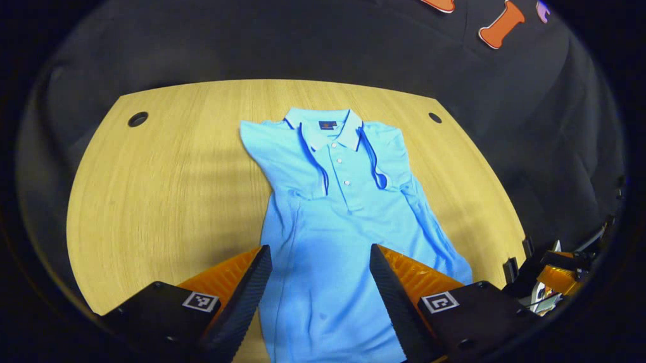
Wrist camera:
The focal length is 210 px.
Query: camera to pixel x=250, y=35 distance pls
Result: 30.5 cm
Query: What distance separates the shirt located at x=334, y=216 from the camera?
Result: 29.9 cm
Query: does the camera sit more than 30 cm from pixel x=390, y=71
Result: yes
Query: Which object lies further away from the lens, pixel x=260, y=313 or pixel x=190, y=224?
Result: pixel x=190, y=224
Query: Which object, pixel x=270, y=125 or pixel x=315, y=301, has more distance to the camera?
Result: pixel x=270, y=125
